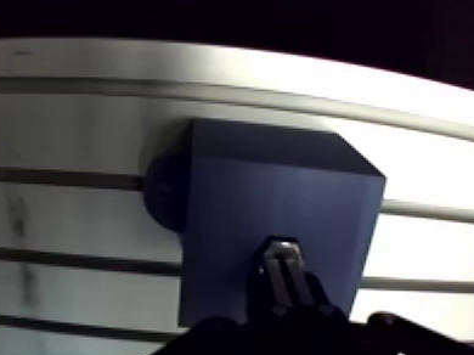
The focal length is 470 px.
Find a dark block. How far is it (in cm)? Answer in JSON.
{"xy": [285, 182], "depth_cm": 16.8}
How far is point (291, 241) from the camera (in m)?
0.176
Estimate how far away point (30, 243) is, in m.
0.257
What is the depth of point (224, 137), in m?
0.192
